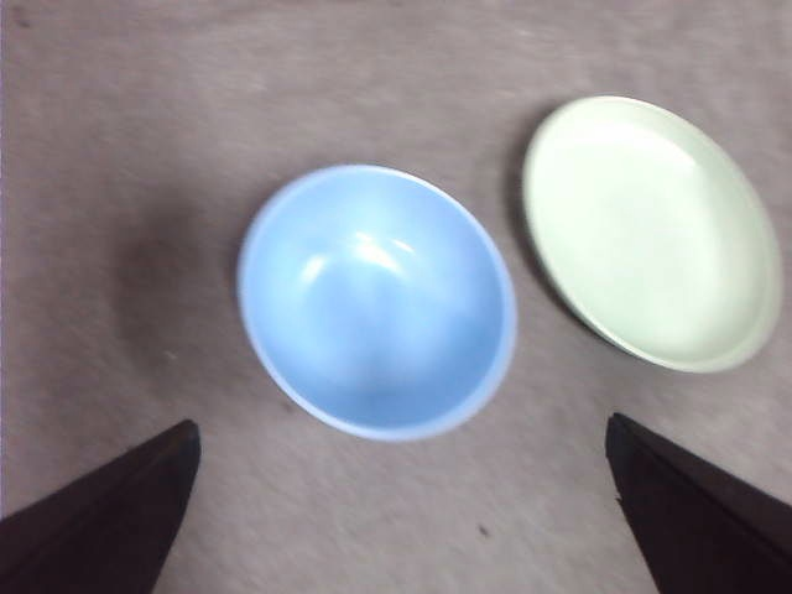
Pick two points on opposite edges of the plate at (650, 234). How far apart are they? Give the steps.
True size ≈ 20.7 cm
Edge pixels: (565, 105), (738, 364)
Size in pixels = √((738 − 565)² + (364 − 105)²) = 311 px
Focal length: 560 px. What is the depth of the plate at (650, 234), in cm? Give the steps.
Depth = focal length × true size ÷ size in pixels = 560 × 20.7 ÷ 311 = 37.3 cm
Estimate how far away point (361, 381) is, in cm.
29.7
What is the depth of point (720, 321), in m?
0.39
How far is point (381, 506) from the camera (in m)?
0.29
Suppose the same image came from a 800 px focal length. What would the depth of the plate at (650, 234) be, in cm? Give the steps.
Depth = focal length × true size ÷ size in pixels = 800 × 20.7 ÷ 311 = 53.2 cm
